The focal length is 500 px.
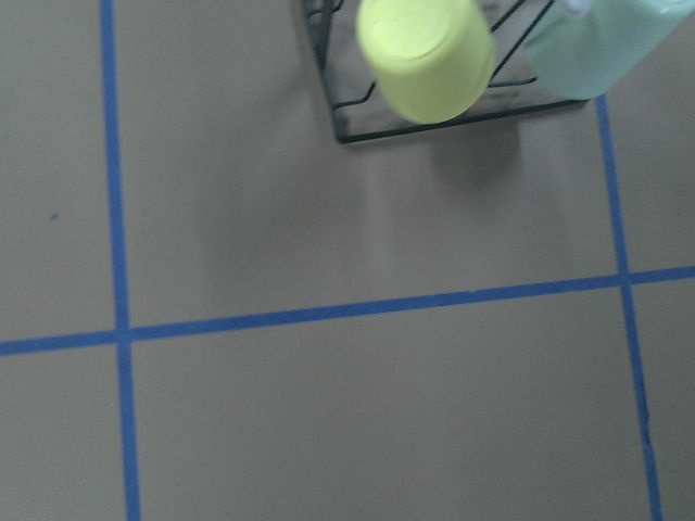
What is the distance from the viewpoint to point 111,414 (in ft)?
1.22

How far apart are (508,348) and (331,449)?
0.16 metres

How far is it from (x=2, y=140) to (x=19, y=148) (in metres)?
0.01

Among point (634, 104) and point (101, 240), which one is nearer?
point (101, 240)

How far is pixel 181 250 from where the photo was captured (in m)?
0.39

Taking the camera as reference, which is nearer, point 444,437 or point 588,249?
point 444,437

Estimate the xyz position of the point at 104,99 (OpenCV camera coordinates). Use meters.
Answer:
(-0.187, -0.126, 0.389)

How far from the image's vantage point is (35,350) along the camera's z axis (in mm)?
369

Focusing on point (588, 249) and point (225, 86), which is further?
point (588, 249)

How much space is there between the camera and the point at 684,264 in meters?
0.43

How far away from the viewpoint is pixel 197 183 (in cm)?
39.2

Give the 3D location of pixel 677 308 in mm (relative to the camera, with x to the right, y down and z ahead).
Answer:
(283, 40, 431)

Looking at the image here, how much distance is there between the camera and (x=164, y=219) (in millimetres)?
387

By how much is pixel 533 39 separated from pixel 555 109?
0.11 metres

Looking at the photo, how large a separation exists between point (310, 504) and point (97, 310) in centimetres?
21.7

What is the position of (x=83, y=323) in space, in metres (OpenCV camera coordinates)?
(-0.196, 0.046, 0.374)

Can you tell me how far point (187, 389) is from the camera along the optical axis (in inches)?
14.93

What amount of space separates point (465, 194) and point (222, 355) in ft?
0.77

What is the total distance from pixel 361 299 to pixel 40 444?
0.26 meters

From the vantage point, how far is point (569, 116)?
1.421 ft

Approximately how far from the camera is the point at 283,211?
0.40m
